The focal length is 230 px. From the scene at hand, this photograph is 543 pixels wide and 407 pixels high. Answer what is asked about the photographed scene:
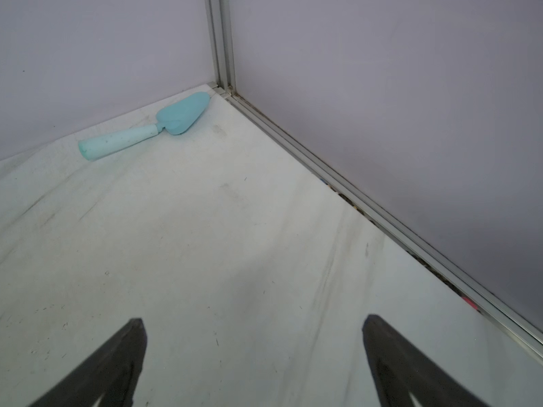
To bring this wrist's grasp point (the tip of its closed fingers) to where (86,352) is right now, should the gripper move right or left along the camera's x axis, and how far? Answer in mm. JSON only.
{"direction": "left", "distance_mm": 148}

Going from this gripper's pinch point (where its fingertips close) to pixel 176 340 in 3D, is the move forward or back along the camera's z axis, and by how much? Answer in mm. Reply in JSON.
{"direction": "forward", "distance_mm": 97}

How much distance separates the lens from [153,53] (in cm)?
37.4

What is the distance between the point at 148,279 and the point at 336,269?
0.190 meters

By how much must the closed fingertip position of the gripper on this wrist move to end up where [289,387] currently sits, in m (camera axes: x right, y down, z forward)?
(0.022, 0.085, 0.087)

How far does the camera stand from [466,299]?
0.783ft

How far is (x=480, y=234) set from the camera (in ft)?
0.783

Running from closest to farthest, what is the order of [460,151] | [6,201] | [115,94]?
[460,151] < [6,201] < [115,94]

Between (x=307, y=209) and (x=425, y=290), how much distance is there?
0.136 metres

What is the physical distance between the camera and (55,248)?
22.9cm

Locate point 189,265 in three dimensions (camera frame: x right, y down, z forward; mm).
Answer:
(-86, 60, 231)

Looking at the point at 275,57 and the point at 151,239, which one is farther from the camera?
the point at 275,57

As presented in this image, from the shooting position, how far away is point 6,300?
19.5 centimetres

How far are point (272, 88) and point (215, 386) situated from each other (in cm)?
37.2

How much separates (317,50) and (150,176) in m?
0.264

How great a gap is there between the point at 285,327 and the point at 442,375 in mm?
154

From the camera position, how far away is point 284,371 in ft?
0.619

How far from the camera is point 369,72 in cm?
25.3

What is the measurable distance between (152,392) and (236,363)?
6.6 cm

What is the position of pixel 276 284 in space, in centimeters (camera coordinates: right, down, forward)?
(0.4, 7.4, 22.8)

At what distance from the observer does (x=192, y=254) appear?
23.8cm

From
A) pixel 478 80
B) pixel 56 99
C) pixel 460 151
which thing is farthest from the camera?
pixel 56 99

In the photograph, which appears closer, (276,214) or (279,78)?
(276,214)

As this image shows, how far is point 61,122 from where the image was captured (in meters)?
0.337

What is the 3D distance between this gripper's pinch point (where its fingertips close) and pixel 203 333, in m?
0.128

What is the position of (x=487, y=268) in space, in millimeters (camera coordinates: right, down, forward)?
(210, 59, 245)
